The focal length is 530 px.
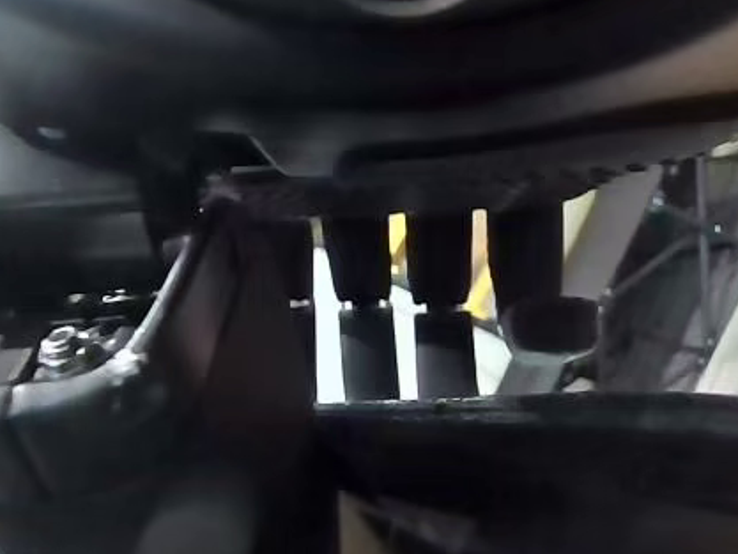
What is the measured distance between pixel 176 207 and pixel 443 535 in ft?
0.173

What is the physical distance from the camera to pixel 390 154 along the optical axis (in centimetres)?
6.3

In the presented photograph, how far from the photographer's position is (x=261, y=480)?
0.215 feet

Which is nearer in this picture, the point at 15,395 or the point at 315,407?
the point at 15,395

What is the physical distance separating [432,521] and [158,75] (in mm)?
61

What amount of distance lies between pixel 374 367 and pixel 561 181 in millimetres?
77

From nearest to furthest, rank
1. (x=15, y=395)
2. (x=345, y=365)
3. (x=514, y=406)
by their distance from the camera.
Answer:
1. (x=15, y=395)
2. (x=514, y=406)
3. (x=345, y=365)

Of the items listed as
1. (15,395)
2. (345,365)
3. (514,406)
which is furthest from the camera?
(345,365)

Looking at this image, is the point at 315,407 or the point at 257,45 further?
the point at 315,407

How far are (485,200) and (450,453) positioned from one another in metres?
0.042

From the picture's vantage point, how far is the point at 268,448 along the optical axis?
67 mm

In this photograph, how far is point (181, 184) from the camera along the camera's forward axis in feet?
0.203

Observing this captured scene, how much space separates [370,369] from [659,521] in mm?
91

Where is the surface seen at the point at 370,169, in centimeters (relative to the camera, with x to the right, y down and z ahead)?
(0.0, -1.3, 6.6)

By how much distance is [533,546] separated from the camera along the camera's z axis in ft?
0.206

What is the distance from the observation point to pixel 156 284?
6.1 centimetres

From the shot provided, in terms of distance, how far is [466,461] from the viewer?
0.219ft

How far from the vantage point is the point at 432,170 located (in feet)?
0.221

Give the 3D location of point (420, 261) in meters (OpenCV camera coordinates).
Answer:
(0.013, -0.004, 0.137)

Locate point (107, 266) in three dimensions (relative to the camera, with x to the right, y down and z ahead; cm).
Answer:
(-2.9, -0.1, 5.9)

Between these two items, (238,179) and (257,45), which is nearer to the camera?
(257,45)

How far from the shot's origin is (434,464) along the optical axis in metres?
0.069
